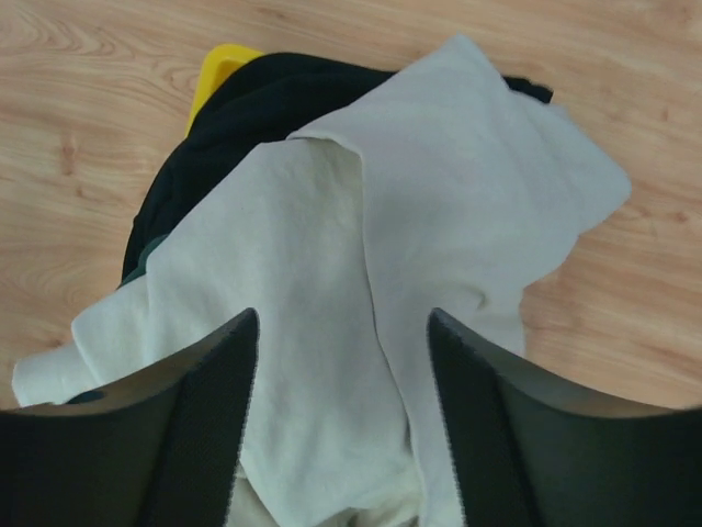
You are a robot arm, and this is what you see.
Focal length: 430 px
Estimate depth: the point at column 434, row 430. Answer: 187 mm.
The point at column 478, row 103 and the point at column 514, row 239: distance? Answer: 69 mm.
Quick sanity check: the point at column 478, row 103 more than 90 mm out from the camera? True or false? Answer: True.
dist the point at column 700, row 194 to the point at column 434, row 430? Answer: 317 mm.
